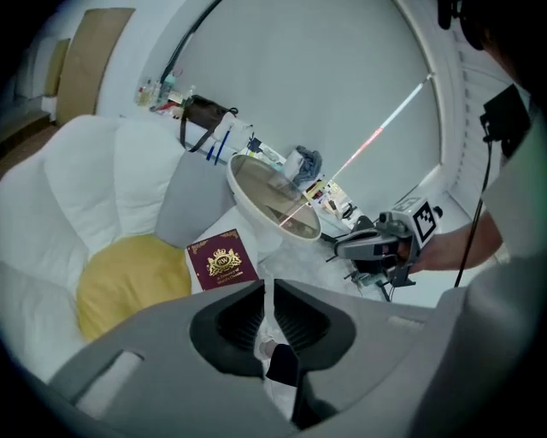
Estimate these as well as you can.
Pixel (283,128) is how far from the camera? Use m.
~0.918 meters
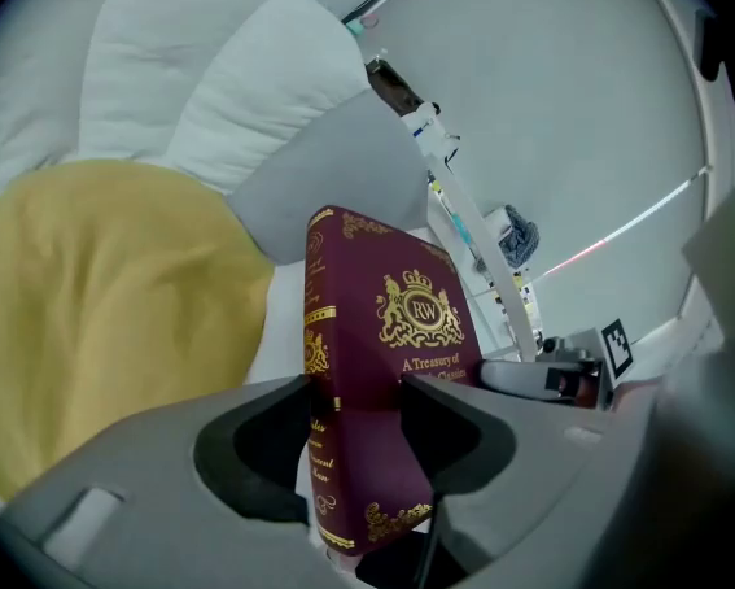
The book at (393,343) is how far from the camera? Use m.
~0.114 meters
